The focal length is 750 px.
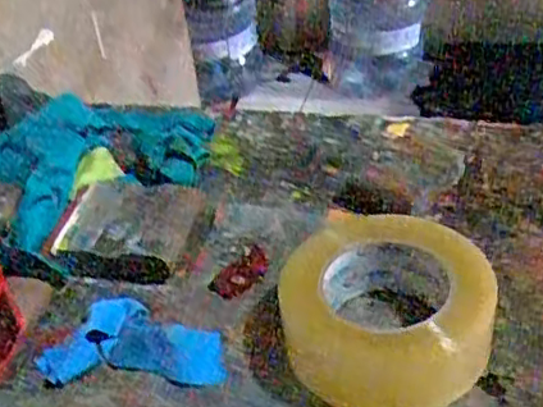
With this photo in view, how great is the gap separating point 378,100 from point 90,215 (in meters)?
1.586

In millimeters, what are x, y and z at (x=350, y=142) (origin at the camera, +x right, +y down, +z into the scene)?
(69, -53, 652)

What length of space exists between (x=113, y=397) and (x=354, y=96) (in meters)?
1.767

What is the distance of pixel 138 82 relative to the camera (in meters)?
1.083

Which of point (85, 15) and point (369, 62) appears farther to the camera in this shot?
point (369, 62)

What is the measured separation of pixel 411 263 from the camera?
1.556ft

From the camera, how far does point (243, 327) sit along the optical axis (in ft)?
1.643

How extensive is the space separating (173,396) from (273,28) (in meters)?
1.534

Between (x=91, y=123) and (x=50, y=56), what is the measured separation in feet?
0.887

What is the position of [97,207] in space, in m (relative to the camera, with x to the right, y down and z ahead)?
(-0.132, 0.003, 0.575)

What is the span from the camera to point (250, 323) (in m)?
0.503

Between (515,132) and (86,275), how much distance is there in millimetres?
394

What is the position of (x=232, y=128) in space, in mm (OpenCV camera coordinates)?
(-36, -69, 693)

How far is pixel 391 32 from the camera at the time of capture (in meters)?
1.738

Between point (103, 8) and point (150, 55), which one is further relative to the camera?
point (150, 55)

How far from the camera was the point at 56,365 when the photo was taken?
0.480 meters

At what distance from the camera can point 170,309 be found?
523 millimetres

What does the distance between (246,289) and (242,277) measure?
0.47 inches

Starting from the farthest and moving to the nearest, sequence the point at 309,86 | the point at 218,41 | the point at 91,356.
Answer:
the point at 309,86 > the point at 218,41 > the point at 91,356

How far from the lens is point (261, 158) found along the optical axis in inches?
25.91

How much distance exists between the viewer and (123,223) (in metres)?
0.559

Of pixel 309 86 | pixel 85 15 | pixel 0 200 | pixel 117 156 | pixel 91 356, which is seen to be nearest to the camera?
pixel 91 356

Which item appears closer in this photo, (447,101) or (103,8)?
(103,8)
